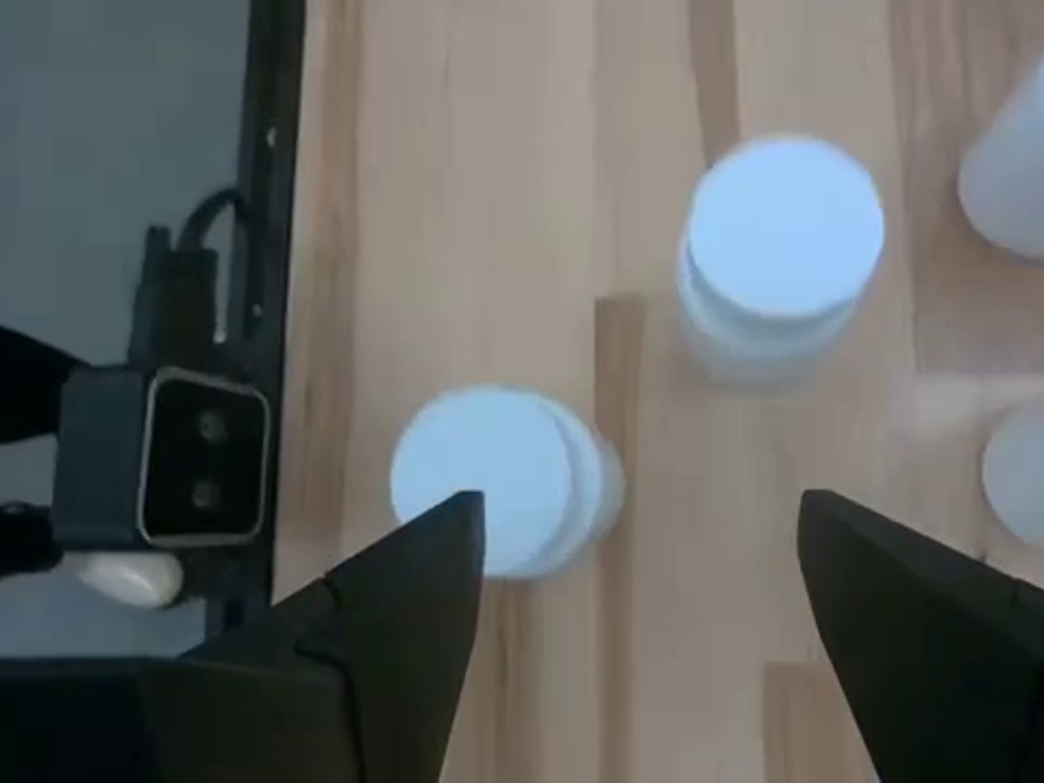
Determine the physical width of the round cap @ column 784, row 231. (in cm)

about 3.5 centimeters

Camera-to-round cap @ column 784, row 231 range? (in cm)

about 13.0 centimeters

